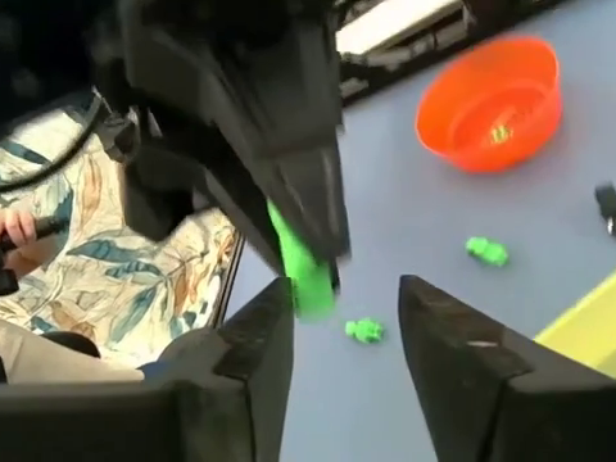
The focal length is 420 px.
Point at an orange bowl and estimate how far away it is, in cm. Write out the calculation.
Location: (496, 104)
Edges: (419, 103), (561, 103)
Span in the image = 561 − 419 = 142 px
True span ≈ 12.0 cm
Distance = focal length × true span / span in the image = 420 × 12.0 / 142 = 35.5 cm
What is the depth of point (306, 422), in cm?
36.9
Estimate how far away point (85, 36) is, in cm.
13.4
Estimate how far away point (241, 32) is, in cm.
11.2
